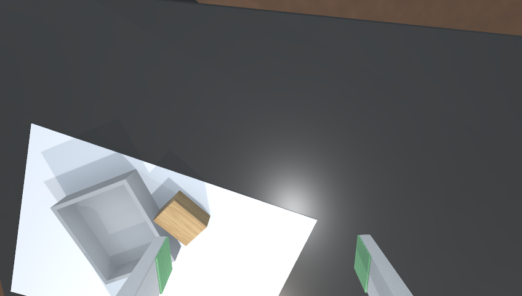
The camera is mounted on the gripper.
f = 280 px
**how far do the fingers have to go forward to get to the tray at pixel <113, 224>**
25.2 centimeters

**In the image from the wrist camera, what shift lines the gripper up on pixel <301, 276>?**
Right 6.4 centimeters, down 24.4 centimeters

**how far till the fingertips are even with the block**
22.5 centimeters

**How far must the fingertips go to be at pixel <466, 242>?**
44.3 centimeters

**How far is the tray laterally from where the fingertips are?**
Left 21.8 centimeters

